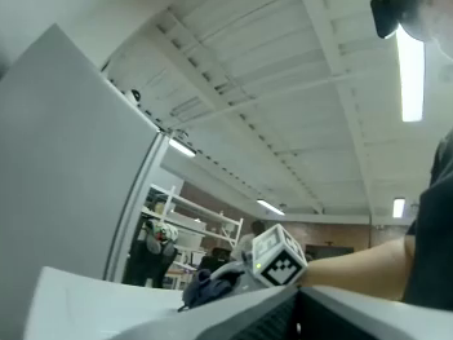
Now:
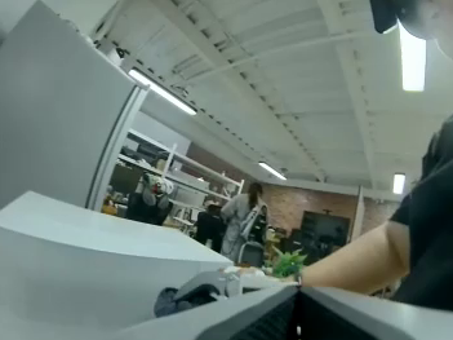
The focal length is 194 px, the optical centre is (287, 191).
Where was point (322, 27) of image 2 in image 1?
[322, 68]
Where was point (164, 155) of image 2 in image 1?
[162, 198]
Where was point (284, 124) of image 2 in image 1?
[282, 161]
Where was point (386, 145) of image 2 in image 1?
[383, 173]
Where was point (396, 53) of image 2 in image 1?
[395, 88]
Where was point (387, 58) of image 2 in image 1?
[385, 94]
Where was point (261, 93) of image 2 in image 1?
[260, 133]
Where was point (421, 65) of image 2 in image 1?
[419, 97]
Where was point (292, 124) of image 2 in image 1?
[290, 161]
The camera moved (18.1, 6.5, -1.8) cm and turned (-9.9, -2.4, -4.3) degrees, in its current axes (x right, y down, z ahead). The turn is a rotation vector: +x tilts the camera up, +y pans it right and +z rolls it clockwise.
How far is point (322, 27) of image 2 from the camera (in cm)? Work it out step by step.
Match in image 1: (322, 68)
Lens distortion: too large to triangulate
Estimated depth ≈ 148.9 cm
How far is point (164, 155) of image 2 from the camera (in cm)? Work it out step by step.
Match in image 1: (162, 198)
Lens distortion: too large to triangulate
Estimated depth ≈ 309.9 cm
